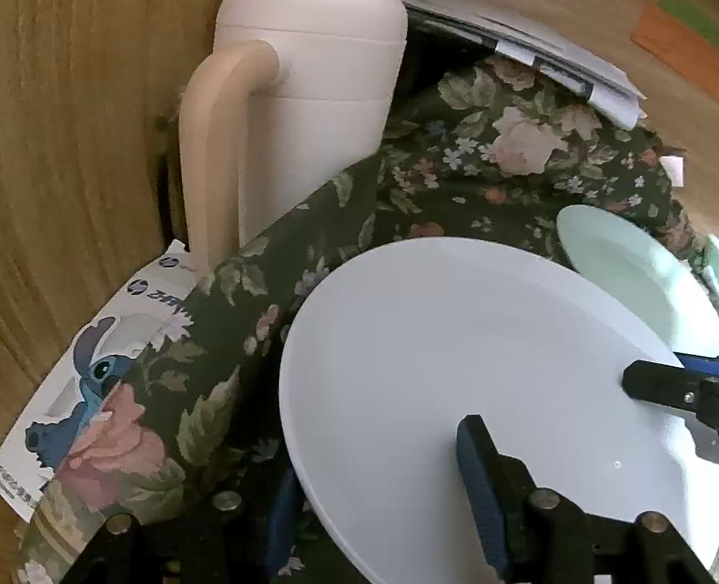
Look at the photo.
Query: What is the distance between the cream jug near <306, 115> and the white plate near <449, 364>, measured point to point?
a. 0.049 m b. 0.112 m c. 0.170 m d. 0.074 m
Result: b
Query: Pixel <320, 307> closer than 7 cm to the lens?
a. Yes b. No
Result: b
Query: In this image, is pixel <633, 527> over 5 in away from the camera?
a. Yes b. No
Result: b
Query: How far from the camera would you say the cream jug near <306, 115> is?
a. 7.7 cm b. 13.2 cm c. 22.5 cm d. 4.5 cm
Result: b
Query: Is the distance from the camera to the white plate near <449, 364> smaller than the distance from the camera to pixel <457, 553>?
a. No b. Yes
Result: a
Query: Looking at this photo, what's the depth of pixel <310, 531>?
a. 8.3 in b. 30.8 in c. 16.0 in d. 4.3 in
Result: d
